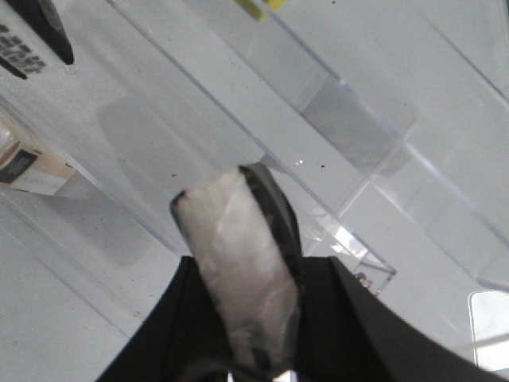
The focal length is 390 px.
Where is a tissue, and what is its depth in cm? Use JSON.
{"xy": [239, 247], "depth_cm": 9.4}
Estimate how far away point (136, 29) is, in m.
0.252
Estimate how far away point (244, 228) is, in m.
0.095
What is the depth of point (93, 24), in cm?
24.7
